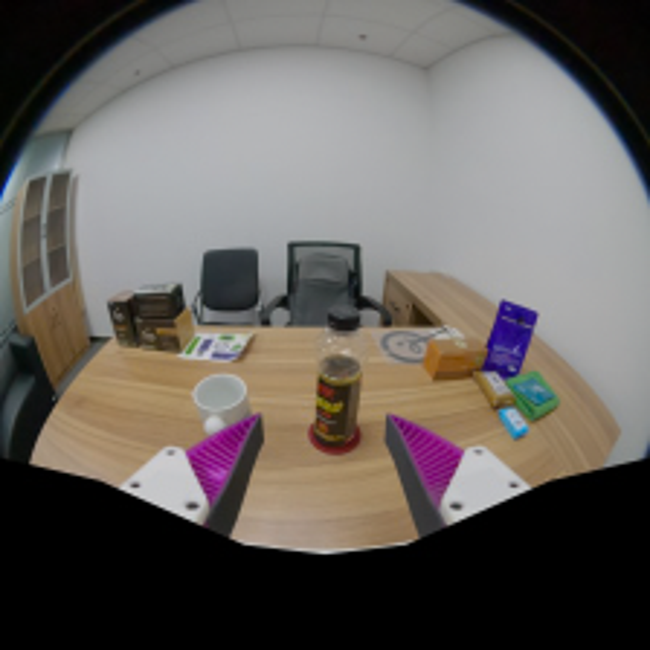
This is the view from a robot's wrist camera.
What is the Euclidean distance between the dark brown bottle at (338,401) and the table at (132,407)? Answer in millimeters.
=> Roughly 433 millimeters.
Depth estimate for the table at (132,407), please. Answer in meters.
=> Looks like 0.387 meters.
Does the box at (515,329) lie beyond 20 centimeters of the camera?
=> yep
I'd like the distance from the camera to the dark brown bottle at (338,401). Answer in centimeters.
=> Around 32.5 centimeters.
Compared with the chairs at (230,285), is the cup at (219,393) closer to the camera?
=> yep
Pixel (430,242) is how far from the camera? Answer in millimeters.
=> I'd estimate 1729 millimeters.
